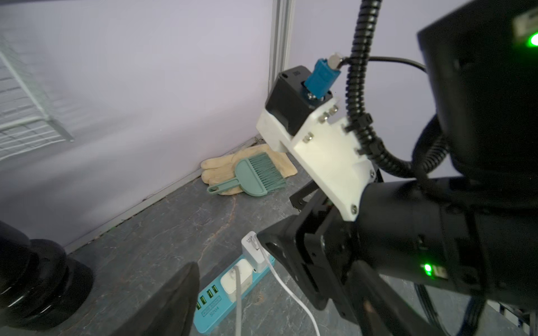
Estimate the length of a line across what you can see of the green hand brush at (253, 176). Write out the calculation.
Physical size ≈ 18.8 cm
Edges: (212, 194), (276, 167)
Apparent size = √((276 - 212)² + (194 - 167)²) = 69 px
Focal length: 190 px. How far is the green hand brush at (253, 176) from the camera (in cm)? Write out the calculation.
Depth = focal length · physical size / apparent size = 190 · 18.8 / 69 = 51.8 cm
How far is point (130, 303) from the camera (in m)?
0.322
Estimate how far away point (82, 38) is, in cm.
26.9
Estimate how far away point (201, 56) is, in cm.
40.2
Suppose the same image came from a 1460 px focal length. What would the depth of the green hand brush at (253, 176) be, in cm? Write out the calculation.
Depth = focal length · physical size / apparent size = 1460 · 18.8 / 69 = 397.8 cm
